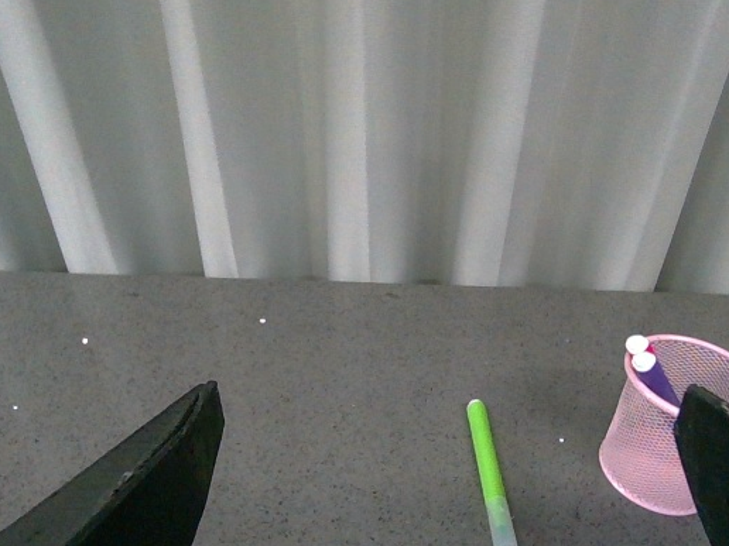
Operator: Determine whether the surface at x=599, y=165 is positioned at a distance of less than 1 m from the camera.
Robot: yes
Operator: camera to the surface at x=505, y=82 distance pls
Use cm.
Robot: 52.3 cm
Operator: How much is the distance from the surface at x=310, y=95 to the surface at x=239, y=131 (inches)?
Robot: 3.3 in
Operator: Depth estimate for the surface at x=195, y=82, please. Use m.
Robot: 0.527 m
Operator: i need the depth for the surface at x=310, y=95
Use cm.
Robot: 59.0 cm
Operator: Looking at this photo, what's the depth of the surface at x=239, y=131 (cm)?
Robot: 57.1 cm
